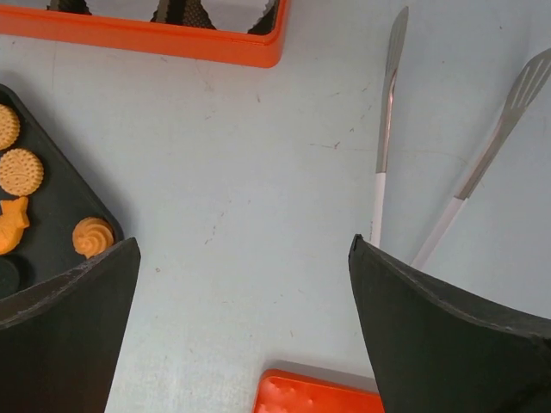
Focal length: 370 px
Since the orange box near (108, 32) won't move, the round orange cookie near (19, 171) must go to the right in the image to meet it.
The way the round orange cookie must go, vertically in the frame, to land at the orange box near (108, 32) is up.
